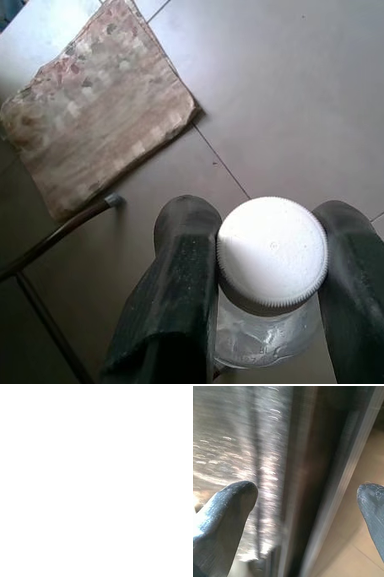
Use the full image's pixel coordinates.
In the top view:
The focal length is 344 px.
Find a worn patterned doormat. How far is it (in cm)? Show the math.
Location: (96, 117)
Edge pixels: (54, 59), (134, 164)
Span in the image = sqrt((134 - 54)^2 + (164 - 59)^2) = 132 px
True span: about 29.5 cm
Depth = focal length * true span / span in the image = 344 * 29.5 / 132 = 76.9 cm
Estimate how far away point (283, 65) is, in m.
0.643
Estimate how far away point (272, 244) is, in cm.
7.9
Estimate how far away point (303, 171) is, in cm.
65.5
